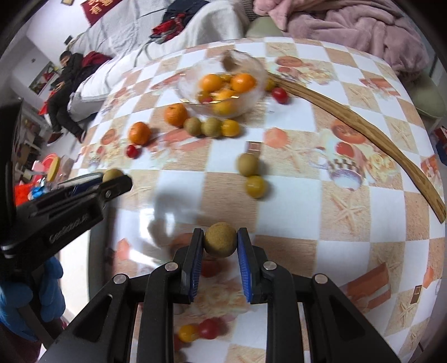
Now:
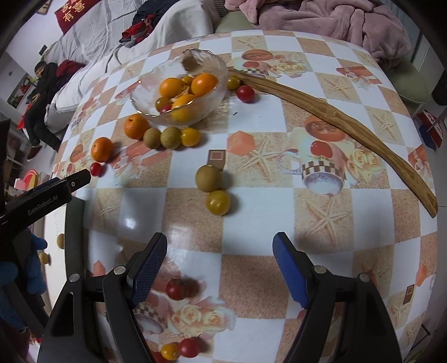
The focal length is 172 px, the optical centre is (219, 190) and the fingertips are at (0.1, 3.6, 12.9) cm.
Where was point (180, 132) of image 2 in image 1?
[221, 123]
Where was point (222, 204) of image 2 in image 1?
[259, 189]
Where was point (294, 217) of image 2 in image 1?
[320, 206]
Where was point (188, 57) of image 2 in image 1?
[227, 57]
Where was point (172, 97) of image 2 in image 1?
[212, 92]
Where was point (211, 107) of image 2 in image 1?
[249, 104]
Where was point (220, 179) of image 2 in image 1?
[258, 167]
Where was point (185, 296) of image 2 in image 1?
[215, 273]
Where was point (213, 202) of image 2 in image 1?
[252, 186]
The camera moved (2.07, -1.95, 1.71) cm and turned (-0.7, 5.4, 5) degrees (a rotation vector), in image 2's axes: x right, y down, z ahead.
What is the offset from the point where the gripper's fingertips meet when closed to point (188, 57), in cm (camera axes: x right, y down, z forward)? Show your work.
In image 1: (227, 57)
Lens distortion: too large to triangulate
Estimated depth ≈ 19.4 cm
Right of the camera ≈ -4.6 cm
Down from the camera ≈ -19.5 cm
Offset = (right, down, depth) - fingertips = (-4.6, -19.5, 19.4) - (0.1, 3.6, 12.9) = (-4.7, -23.1, 6.5) cm
Between the fingers? no
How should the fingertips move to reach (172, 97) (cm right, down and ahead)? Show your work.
In image 1: (212, 92)
Lens distortion: too large to triangulate
Estimated depth ≈ 20.1 cm
Right of the camera ≈ -6.2 cm
Down from the camera ≈ -12.5 cm
Offset = (right, down, depth) - fingertips = (-6.2, -12.5, 20.1) - (0.1, 3.6, 12.9) = (-6.3, -16.1, 7.2) cm
Between the fingers? no
